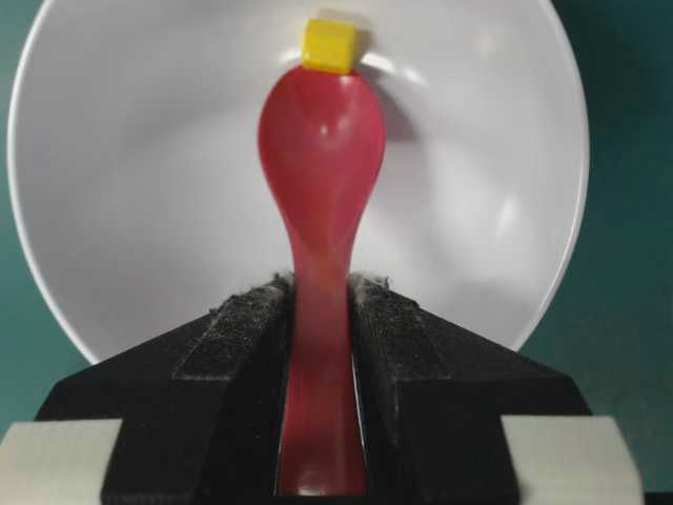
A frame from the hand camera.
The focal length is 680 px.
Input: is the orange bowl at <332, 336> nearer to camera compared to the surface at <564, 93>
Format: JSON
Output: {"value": null}
